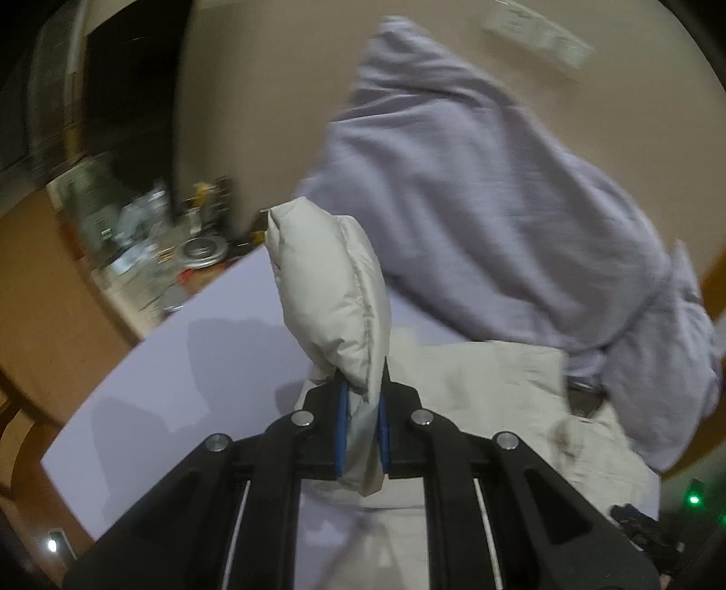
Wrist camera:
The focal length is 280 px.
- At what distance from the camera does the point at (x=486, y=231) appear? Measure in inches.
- Looks like 13.0 in.
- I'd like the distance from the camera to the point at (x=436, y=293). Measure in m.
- Approximately 0.379 m.
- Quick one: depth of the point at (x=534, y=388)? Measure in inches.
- Depth: 13.2 in.
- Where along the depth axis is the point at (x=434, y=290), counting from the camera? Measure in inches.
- Depth: 14.8 in.
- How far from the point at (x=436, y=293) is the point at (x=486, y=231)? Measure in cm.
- approx 11.0 cm
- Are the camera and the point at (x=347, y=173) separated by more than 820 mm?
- no
